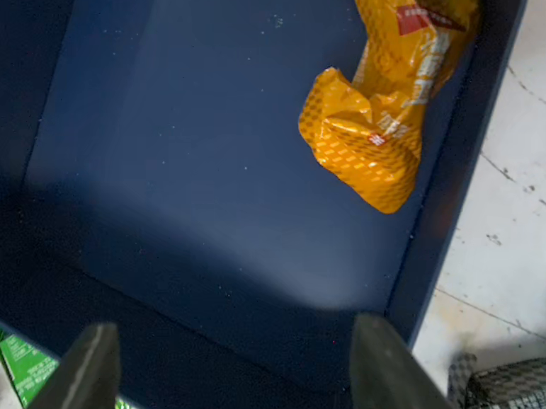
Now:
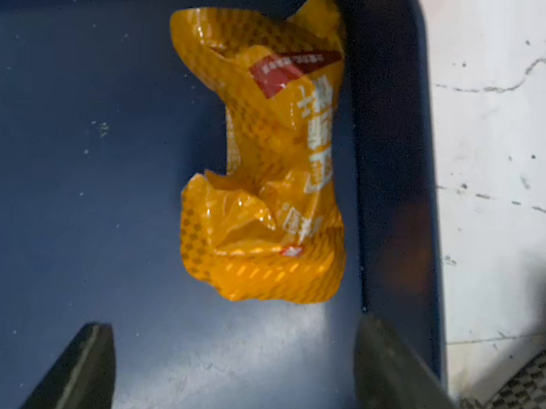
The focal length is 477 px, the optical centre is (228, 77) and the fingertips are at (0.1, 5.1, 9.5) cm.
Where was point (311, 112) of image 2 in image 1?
[427, 52]
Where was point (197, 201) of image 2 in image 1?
[325, 84]
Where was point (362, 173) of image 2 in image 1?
[449, 132]
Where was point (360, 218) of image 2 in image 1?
[436, 163]
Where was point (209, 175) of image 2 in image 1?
[340, 73]
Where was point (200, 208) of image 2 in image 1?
[325, 89]
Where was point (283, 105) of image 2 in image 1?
[409, 45]
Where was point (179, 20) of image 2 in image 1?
out of view
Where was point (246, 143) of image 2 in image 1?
[371, 71]
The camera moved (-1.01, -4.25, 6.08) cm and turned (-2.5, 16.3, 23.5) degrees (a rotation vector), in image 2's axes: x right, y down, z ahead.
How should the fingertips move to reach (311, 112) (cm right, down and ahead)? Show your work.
Same point in image 1: (427, 52)
Lens distortion: small
Without the rotation = (427, 52) rotated by (2.5, -16.3, -23.5) degrees = (257, -12)
Parallax in y = -12 - 112 = -124 px
Pixels from centre = -12 - 77 = -89 px
Depth = (focal length × move down - pixels from centre × move ahead) / parallax = (477 × (-4.25) - (-89) × 6.08) / (-124) = (-2027.25 - (-541.12)) / (-124) = -1486.13 / (-124) = 12.0 cm
Right of the camera = (x - centre x) × depth / focal length = (311 - 228) × 12.0 / 477 = 2.1 cm
Down from the camera = (y - centre y) × depth / focal length = (112 - 77) × 12.0 / 477 = 0.9 cm
Offset = (right, down, depth) - fingertips = (2.1, 0.9, 12.0) - (0.1, 5.1, 9.5) = (2.0, -4.2, 2.5) cm
Would closing now pinch that exact spot? no
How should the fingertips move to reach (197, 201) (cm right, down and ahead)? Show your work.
Same point in image 1: (325, 84)
Lens distortion: small
Without the rotation = (325, 84) rotated by (2.5, -16.3, -23.5) degrees = (182, 52)
Parallax in y = 52 - 201 = -149 px
Pixels from centre = 52 - 77 = -25 px
Depth = (focal length × move down - pixels from centre × move ahead) / parallax = (477 × (-4.25) - (-25) × 6.08) / (-149) = (-2027.25 - (-152)) / (-149) = -1875.25 / (-149) = 12.6 cm
Right of the camera ≈ -0.8 cm
Down from the camera ≈ 3.1 cm
Offset = (right, down, depth) - fingertips = (-0.8, 3.1, 12.6) - (0.1, 5.1, 9.5) = (-0.9, -2.0, 3.1) cm
Would closing now pinch that exact spot? no
